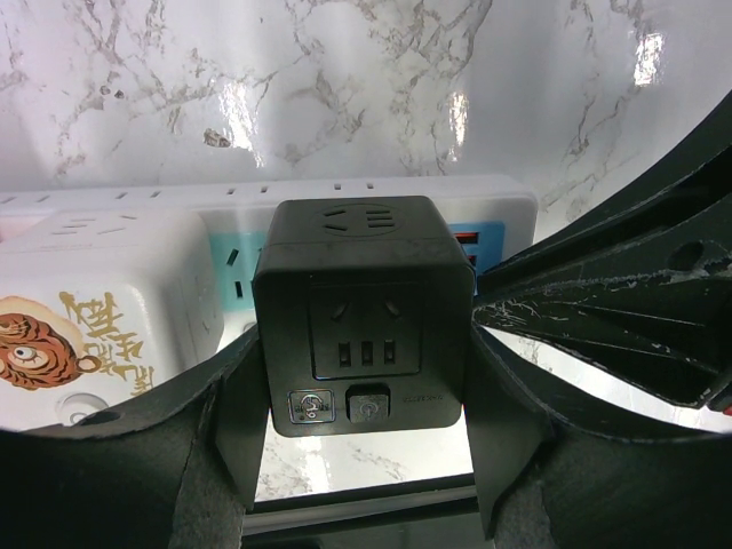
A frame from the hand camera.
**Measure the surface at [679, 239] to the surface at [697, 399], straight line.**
Roughly 6.0 cm.

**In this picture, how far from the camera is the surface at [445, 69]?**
The depth is 17.8 cm.

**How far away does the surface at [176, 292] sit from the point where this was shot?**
Looks like 13.0 cm.

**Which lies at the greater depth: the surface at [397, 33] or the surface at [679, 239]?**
Probably the surface at [397, 33].

